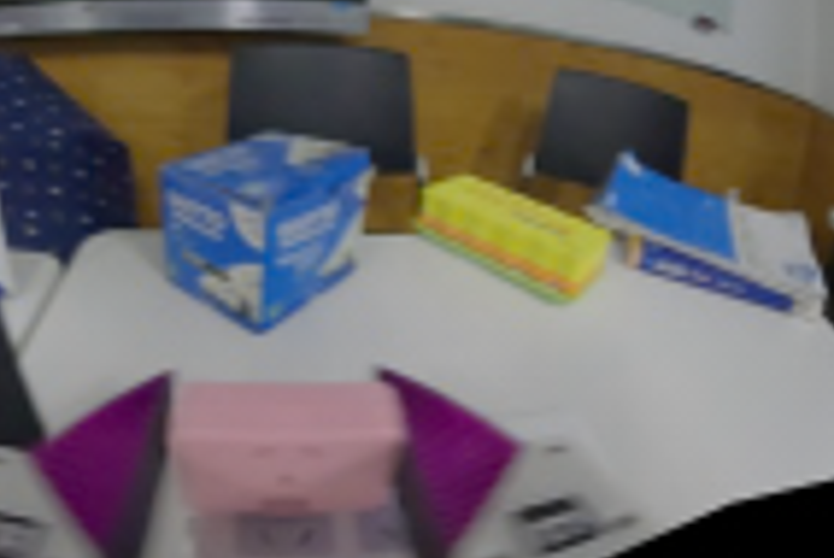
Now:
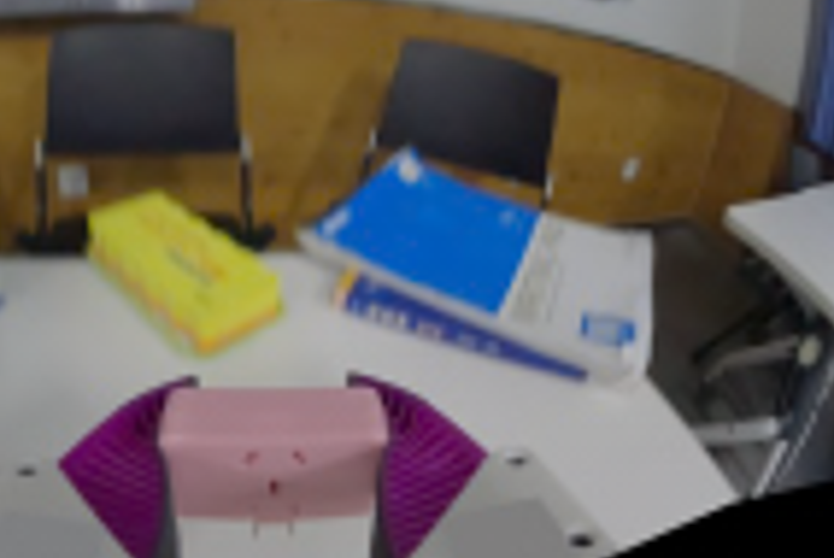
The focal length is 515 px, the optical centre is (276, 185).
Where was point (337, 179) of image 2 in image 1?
hidden
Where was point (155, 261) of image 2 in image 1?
[511, 222]
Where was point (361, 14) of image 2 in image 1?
[508, 45]
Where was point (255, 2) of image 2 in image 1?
[414, 31]
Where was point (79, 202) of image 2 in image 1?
hidden
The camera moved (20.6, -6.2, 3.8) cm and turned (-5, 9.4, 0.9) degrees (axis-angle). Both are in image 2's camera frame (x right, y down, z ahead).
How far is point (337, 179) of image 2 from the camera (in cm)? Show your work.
Match in image 1: hidden, so can't triangulate
Estimated depth ~ 161.8 cm
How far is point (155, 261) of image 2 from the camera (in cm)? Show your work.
Match in image 1: (511, 222)
Lens distortion: too large to triangulate
Estimated depth ~ 35.9 cm
